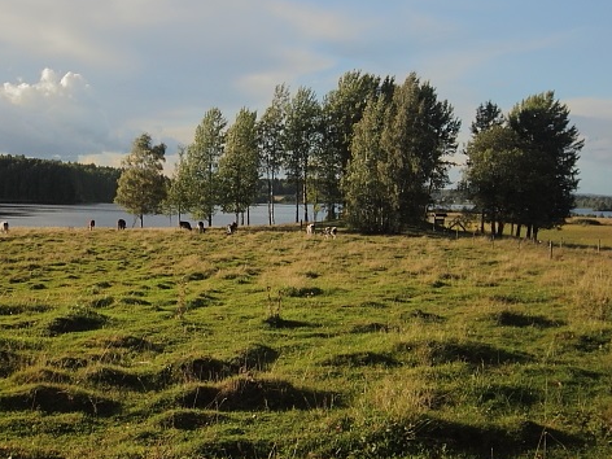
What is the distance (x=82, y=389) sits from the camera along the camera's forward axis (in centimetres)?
1001

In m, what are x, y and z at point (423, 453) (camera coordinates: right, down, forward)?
(1.56, 3.08, 8.49)

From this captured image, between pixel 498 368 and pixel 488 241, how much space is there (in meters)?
31.3

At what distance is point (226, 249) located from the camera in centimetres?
3438

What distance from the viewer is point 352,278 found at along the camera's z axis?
77.6ft

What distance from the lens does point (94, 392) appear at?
32.8ft

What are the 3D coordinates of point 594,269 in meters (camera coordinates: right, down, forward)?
(11.61, 1.55, 25.80)

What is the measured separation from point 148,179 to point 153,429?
6253 centimetres

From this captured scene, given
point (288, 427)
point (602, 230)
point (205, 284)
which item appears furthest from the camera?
point (602, 230)

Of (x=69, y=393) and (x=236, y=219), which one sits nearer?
(x=69, y=393)

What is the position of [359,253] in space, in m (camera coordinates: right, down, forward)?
(2.73, 1.26, 32.23)

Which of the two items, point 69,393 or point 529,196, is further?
point 529,196

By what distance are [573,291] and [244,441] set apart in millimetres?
14937

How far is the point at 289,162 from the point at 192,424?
56081 mm

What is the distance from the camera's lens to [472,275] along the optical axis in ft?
80.5

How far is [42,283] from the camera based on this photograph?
2155cm

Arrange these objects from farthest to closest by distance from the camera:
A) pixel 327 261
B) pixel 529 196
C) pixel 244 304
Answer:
pixel 529 196 → pixel 327 261 → pixel 244 304

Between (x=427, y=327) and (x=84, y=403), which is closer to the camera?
(x=84, y=403)

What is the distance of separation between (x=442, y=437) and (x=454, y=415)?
2.56 ft

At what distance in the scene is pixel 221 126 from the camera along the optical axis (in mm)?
63751

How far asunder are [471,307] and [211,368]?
9.18 meters

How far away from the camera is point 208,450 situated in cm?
810

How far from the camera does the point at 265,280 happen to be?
871 inches
